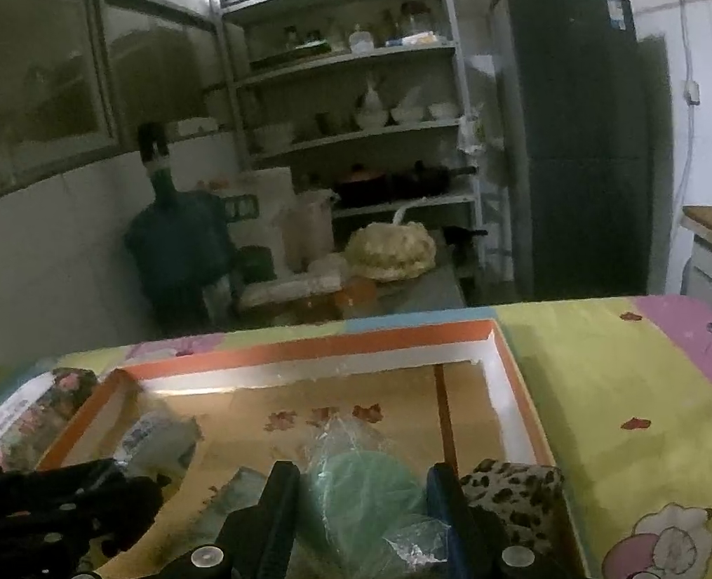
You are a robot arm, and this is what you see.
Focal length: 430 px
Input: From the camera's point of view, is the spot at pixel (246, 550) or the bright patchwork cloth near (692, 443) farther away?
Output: The bright patchwork cloth near (692, 443)
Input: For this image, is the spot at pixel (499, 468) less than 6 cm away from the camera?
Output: No
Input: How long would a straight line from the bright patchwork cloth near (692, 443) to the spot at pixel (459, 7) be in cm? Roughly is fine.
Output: ~222 cm
